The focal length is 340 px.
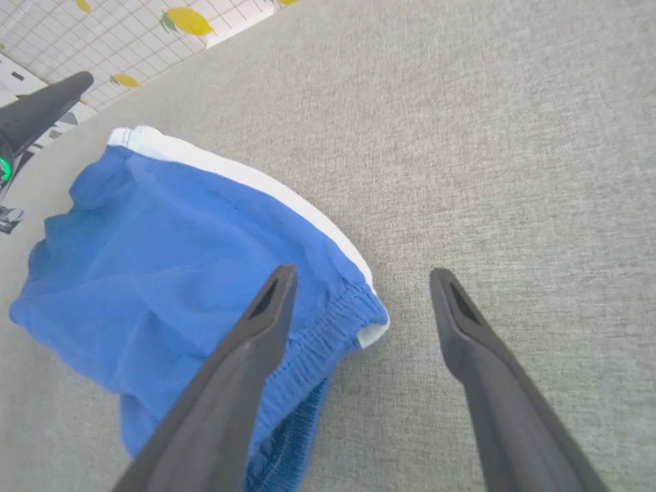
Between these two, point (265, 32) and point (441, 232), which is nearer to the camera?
point (441, 232)

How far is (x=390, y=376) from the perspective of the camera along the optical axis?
140 millimetres

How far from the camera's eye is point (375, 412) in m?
0.140

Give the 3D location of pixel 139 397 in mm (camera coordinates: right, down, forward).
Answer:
(-98, 79, 181)

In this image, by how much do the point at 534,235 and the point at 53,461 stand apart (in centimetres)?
33.8

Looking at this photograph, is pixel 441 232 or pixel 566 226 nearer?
pixel 566 226

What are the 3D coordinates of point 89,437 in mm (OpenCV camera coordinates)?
(-157, 126, 228)

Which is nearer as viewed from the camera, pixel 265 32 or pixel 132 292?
pixel 132 292

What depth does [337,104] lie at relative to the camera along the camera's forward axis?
20.8cm

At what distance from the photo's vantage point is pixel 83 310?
0.244 metres

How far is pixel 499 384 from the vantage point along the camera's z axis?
65 millimetres

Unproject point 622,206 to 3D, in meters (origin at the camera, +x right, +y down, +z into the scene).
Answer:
(0.108, -0.015, 0.116)

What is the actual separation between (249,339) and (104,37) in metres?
1.151

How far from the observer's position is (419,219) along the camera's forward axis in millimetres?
154

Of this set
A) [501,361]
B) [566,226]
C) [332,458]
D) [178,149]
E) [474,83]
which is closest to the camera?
[501,361]

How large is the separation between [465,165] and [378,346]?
0.091 meters

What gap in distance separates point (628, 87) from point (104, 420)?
0.336m

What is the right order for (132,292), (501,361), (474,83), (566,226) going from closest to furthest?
(501,361), (566,226), (474,83), (132,292)

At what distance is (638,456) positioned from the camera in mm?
95

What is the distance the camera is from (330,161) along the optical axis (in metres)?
0.194

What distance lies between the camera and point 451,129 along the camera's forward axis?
16.2 cm

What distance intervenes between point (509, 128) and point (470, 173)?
2.7 centimetres

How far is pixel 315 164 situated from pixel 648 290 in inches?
6.33
